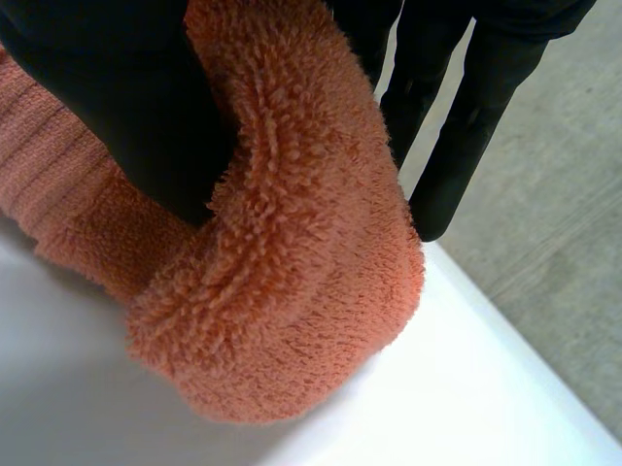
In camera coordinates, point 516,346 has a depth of forty-seven centimetres.
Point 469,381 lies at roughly twenty-seven centimetres from the camera.
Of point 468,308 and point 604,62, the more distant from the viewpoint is point 604,62.
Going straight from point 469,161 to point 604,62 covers sixty-two centimetres.
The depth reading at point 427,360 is twenty-four centimetres.
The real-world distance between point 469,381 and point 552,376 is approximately thirty-two centimetres.
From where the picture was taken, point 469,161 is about thirteen centimetres away.
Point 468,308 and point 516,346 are ten centimetres apart.
